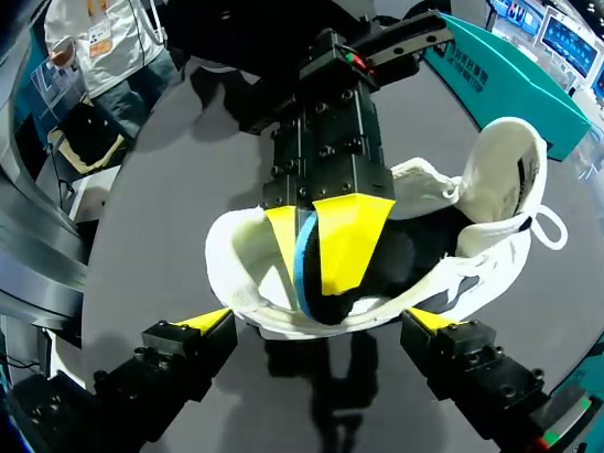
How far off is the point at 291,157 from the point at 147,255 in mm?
222

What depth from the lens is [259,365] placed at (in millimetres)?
174

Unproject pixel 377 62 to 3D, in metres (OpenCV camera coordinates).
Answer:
(0.031, -0.070, 0.078)

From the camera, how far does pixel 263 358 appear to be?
17.7cm

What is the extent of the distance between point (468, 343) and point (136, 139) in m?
0.492

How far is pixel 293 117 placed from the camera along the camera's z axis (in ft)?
0.346

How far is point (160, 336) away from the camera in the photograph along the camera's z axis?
0.212ft

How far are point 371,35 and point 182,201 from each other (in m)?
0.255

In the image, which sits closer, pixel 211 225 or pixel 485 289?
pixel 485 289

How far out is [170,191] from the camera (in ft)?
0.860

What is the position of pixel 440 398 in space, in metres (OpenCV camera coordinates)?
(0.050, 0.064, 0.057)

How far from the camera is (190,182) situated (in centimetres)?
26.6

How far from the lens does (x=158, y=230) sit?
23.8 centimetres

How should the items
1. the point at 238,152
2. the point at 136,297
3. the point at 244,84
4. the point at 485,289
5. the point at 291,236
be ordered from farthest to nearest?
the point at 244,84 → the point at 238,152 → the point at 136,297 → the point at 485,289 → the point at 291,236

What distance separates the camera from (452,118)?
301 millimetres

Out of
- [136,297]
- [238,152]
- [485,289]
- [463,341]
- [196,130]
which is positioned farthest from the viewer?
[196,130]

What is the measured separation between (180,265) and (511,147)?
280 millimetres

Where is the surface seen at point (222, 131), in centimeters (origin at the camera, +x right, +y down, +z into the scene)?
(-11.6, -13.5, 30.4)

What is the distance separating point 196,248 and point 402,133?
0.966 ft

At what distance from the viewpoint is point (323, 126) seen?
91 mm

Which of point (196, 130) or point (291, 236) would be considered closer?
point (291, 236)

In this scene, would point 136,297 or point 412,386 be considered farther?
point 136,297

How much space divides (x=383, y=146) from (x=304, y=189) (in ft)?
0.719
